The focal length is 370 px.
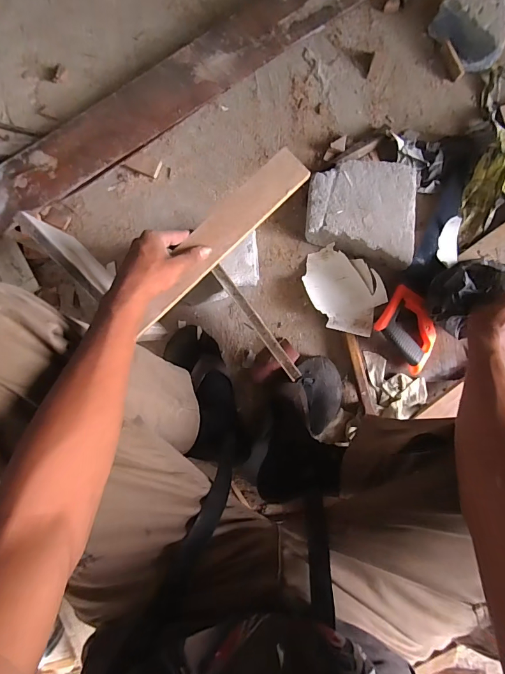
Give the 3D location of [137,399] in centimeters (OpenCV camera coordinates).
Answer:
(-14.5, 7.8, 48.0)

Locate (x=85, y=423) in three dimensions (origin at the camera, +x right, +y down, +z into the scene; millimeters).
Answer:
(-140, 72, 321)

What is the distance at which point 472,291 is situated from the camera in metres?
0.588

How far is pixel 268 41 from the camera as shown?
0.694 meters

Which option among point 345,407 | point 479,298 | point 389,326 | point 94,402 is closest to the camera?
point 94,402

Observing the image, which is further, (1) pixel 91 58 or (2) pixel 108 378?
(1) pixel 91 58

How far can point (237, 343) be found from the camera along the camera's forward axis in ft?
2.422

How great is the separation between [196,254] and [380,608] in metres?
0.454

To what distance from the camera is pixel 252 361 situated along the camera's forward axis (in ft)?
2.401

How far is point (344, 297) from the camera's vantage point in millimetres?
716

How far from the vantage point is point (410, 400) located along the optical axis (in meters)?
0.690

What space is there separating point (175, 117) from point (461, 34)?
585 mm

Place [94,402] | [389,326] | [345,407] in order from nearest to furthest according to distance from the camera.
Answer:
[94,402] < [389,326] < [345,407]

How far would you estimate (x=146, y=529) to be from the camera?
1.269 ft

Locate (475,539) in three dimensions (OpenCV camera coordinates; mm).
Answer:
(214, 192, 351)

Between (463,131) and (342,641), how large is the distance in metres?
0.853

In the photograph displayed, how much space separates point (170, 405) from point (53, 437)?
22.9 cm

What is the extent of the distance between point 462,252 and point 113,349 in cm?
67.3

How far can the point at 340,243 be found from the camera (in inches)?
28.07

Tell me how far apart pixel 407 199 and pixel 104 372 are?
1.956 feet

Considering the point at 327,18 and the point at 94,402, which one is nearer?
the point at 94,402

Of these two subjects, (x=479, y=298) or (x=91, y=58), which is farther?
(x=91, y=58)

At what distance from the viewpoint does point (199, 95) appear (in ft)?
2.282
